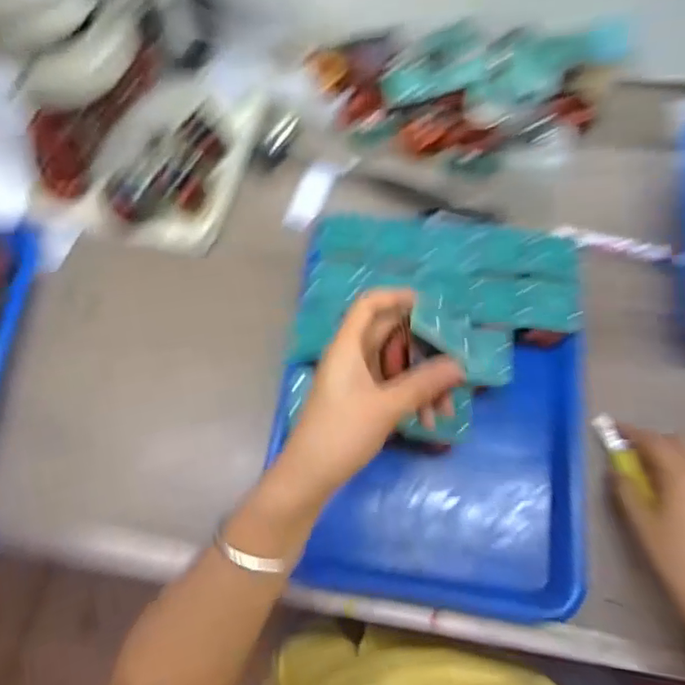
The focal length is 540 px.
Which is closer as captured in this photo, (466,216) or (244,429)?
(466,216)

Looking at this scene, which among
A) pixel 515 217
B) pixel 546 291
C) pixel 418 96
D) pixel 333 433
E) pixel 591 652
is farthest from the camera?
pixel 418 96

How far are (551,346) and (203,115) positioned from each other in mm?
395

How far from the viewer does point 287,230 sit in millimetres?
569

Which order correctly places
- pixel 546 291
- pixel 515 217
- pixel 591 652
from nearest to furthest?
pixel 591 652 → pixel 546 291 → pixel 515 217

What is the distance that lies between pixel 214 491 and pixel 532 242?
15.82 inches

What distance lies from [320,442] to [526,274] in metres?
0.262

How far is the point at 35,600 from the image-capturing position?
106.2 centimetres

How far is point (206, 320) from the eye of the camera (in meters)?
0.579

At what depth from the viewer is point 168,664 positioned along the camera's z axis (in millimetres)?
346

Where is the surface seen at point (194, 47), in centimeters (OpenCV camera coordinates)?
(-16.6, -33.1, 60.2)

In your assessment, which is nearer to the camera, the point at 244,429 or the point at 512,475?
the point at 512,475

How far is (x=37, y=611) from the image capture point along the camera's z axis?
3.472 ft

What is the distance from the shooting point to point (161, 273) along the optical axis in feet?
1.815

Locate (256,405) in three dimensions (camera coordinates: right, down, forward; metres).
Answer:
(-0.096, 0.071, 0.599)

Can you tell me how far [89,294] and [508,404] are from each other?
413mm

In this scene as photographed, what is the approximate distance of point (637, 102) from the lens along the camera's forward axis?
693mm

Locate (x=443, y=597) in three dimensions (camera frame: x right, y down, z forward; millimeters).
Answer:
(80, 203, 426)

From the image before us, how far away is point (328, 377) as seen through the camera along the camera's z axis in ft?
1.001

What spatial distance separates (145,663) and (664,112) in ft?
2.558

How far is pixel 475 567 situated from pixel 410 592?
0.184 feet

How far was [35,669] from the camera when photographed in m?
1.036
